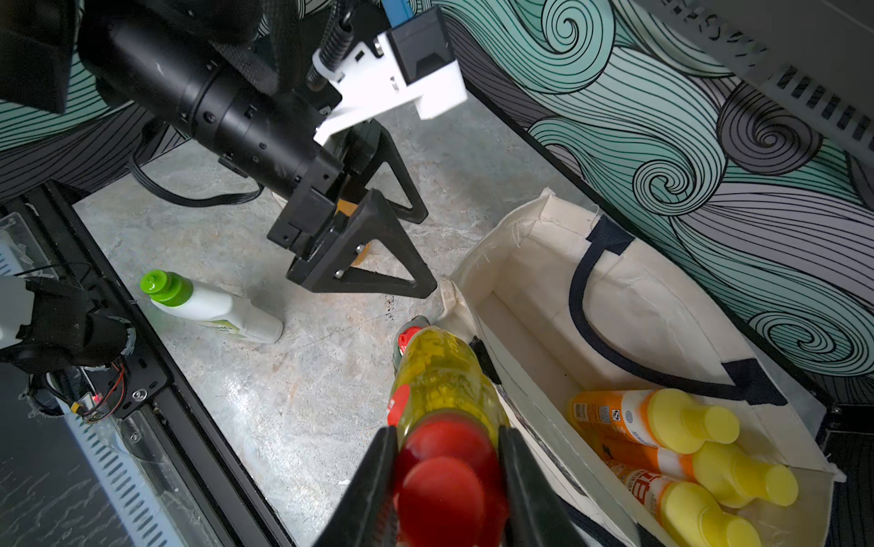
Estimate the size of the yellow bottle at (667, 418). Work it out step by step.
Real size ≈ 19.6 cm
Edge pixels: (573, 398), (738, 434)
Size in pixels = √((738 - 573)² + (434 - 398)²) = 169 px
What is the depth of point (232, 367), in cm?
45.3
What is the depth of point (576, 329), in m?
0.415
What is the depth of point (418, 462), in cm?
7.0
